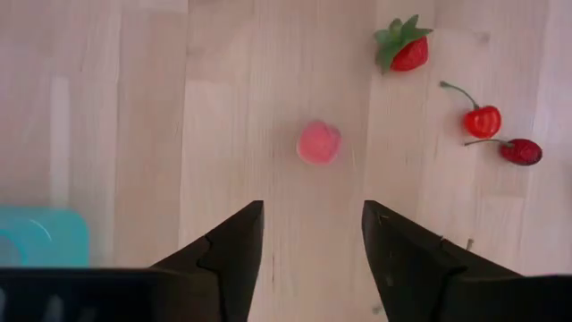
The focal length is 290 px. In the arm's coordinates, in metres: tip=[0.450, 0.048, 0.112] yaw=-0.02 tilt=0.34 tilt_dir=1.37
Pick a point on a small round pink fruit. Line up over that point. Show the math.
Small round pink fruit: at (320, 139)
Where the gripper would land: (292, 187)
Gap right in the image ≈ 0.017 m
Gap up in the image ≈ 0.035 m
Image right, in the arm's axes = (cos(yaw), sin(yaw)) = (cos(-0.02), sin(-0.02)) = (1.000, -0.020)
Image up, in the arm's axes = (-sin(yaw), cos(yaw)) = (0.020, 1.000)
Move = gap right × image right + gap up × image up = 0.017 × (1.000, -0.020) + 0.035 × (0.020, 1.000) = (0.018, 0.035) m
Target = tip + move = (0.450, 0.048) + (0.018, 0.035) = (0.468, 0.083) m
Distance to move = √(0.018² + 0.035²) = 0.039 m
Lined up before moving (within 0.02 m)? 0.039 ≥ 0.02, so no
